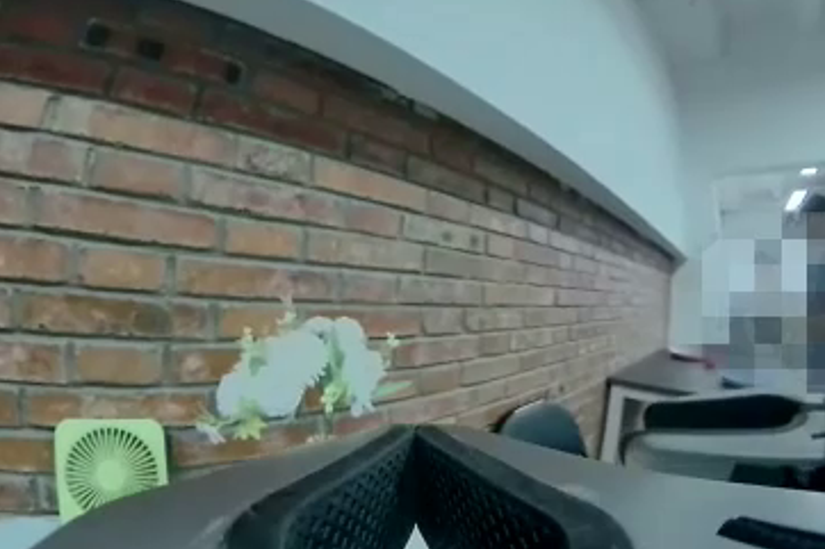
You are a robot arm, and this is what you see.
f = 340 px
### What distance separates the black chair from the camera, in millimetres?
Roughly 862 millimeters

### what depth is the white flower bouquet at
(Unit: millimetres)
Roughly 352 millimeters

